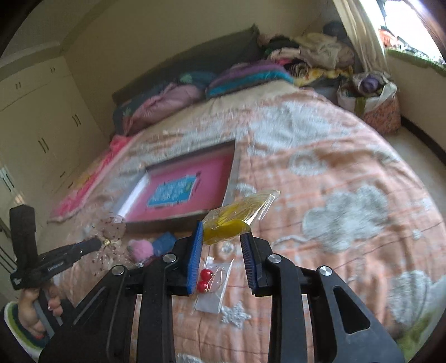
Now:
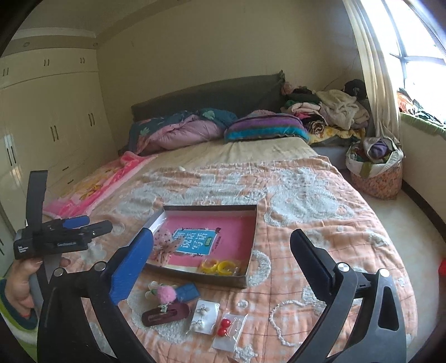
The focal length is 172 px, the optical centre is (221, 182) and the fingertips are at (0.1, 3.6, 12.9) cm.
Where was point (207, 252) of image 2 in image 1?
[187, 198]
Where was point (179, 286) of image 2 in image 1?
[156, 238]
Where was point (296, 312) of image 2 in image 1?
[297, 251]
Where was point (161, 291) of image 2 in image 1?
[135, 246]
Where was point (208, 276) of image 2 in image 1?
[185, 218]
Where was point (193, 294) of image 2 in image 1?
[170, 244]
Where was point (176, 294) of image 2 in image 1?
[153, 248]
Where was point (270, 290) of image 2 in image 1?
[259, 225]
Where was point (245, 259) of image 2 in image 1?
[223, 192]
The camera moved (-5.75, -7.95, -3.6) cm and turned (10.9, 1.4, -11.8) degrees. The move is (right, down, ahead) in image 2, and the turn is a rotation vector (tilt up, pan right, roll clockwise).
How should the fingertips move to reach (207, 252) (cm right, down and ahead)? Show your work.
Match in image 1: (187, 198)
Lens distortion: small
With the camera's turn undone = (187, 198) rotated by (-10.9, -1.4, 11.8) degrees = (175, 224)
Parallax in x = 175 - 207 = -32 px
Pixels from centre = 175 - 221 = -46 px
Depth = (focal length * move right - pixels from centre * move ahead) / parallax = (172 * (-5.75) - (-46) * (-3.6)) / (-32) = (-989 - 165.6) / (-32) = -1154.6 / (-32) = 36.1 cm
Right of the camera ~ -3.2 cm
Down from the camera ~ 15.7 cm
From the fingertips = (right, down, depth) - fingertips = (-3.2, 15.7, 36.1) - (0.1, 3.6, 12.9) = (-3.3, 12.1, 23.2) cm
Between the fingers? no
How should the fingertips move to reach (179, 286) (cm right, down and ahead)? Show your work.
Match in image 1: (156, 238)
Lens distortion: large, but it has little effect on this depth
With the camera's turn undone = (156, 238) rotated by (-10.9, -1.4, 11.8) degrees = (131, 261)
Parallax in x = 131 - 179 = -48 px
Pixels from centre = 131 - 221 = -90 px
Depth = (focal length * move right - pixels from centre * move ahead) / parallax = (172 * (-5.75) - (-90) * (-3.6)) / (-48) = (-989 - 324) / (-48) = -1313 / (-48) = 27.4 cm
Right of the camera ~ -8.0 cm
Down from the camera ~ 19.5 cm
From the fingertips = (right, down, depth) - fingertips = (-8.0, 19.5, 27.4) - (0.1, 3.6, 12.9) = (-8.1, 15.9, 14.5) cm
Between the fingers? no
